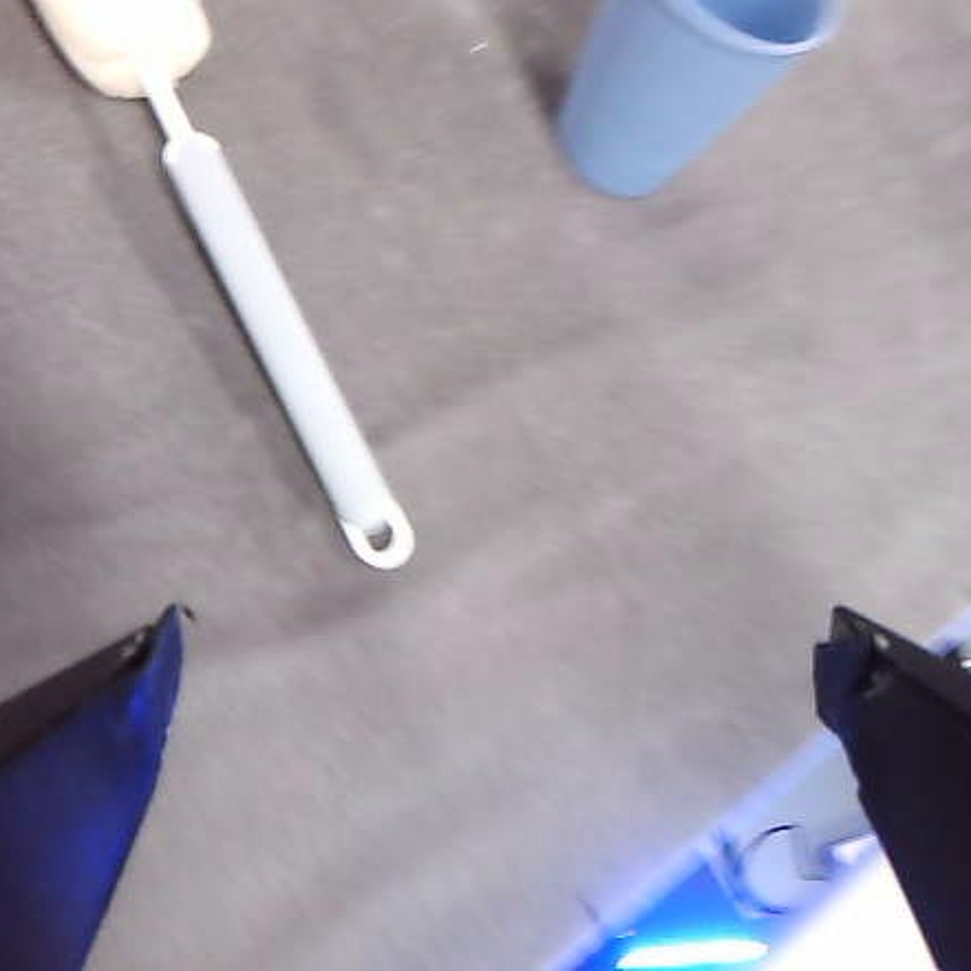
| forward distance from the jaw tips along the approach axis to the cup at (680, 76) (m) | 0.276 |
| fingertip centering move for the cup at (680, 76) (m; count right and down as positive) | (0.064, -0.069) |
